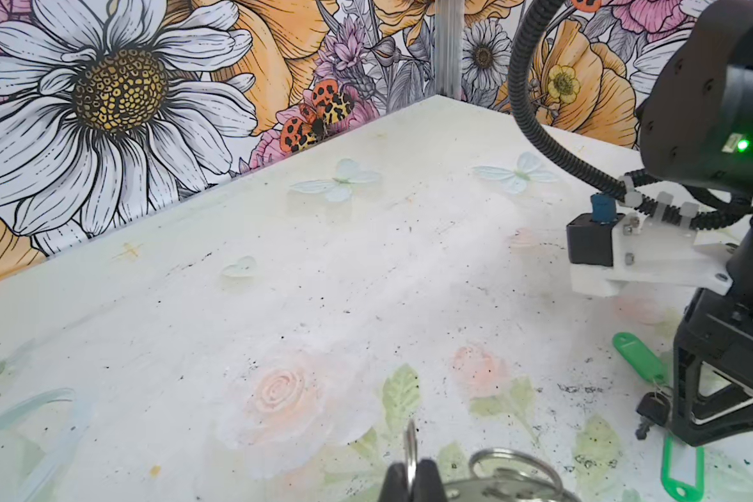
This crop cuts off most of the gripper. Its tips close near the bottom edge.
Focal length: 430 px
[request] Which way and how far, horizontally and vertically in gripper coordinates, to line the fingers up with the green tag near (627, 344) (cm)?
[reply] 17.3 centimetres to the right / 13.9 centimetres down
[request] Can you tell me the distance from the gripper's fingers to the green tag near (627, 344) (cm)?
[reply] approximately 31.0 centimetres
